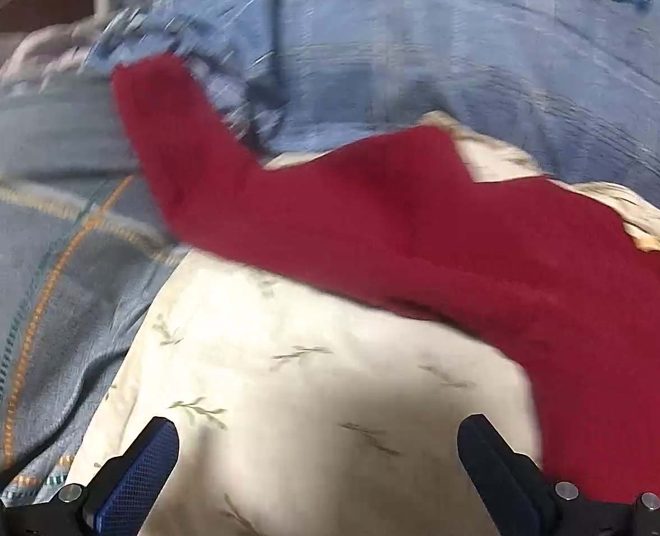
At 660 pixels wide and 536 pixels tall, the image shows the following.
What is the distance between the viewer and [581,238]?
19.0cm

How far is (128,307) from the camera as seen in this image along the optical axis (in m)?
0.165

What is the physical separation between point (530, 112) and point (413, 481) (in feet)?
1.271

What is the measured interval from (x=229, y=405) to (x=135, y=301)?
8.5 cm

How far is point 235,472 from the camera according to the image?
0.363ft

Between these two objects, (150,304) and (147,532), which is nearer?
(147,532)

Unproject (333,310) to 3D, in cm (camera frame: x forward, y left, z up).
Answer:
(16.5, -0.2, -2.1)

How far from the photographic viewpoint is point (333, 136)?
309 millimetres

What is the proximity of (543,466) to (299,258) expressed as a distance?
0.514 feet

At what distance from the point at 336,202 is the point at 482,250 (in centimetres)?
9.1

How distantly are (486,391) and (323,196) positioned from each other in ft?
0.475

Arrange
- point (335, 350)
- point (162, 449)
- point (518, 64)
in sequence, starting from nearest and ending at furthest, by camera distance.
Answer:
1. point (162, 449)
2. point (335, 350)
3. point (518, 64)

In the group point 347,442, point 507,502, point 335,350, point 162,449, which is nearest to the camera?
point 507,502

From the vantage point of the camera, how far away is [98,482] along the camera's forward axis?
6.0 cm

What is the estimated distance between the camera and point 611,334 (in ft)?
0.487

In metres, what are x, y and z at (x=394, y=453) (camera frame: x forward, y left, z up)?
(0.118, -0.026, -0.071)

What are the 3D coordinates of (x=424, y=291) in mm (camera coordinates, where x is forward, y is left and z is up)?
(165, -46, -11)

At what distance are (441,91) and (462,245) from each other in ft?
0.728

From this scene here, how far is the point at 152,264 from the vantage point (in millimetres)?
188

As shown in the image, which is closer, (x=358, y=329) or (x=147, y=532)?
(x=147, y=532)

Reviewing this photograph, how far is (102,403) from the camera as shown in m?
0.125

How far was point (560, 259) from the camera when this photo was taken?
0.179 metres

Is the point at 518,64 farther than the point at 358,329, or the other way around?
the point at 518,64
